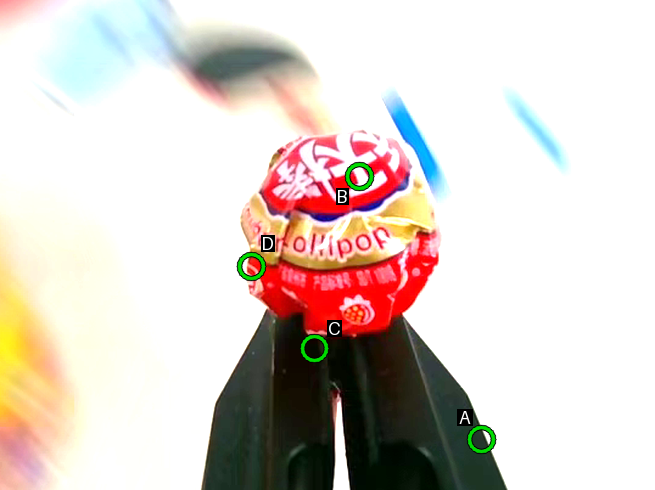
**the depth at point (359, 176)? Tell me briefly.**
Estimated at 7.3 cm.

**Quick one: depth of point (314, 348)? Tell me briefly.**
About 7.0 cm.

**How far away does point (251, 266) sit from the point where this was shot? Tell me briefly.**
About 7.5 cm from the camera.

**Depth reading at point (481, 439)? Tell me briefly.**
The depth is 6.2 cm.

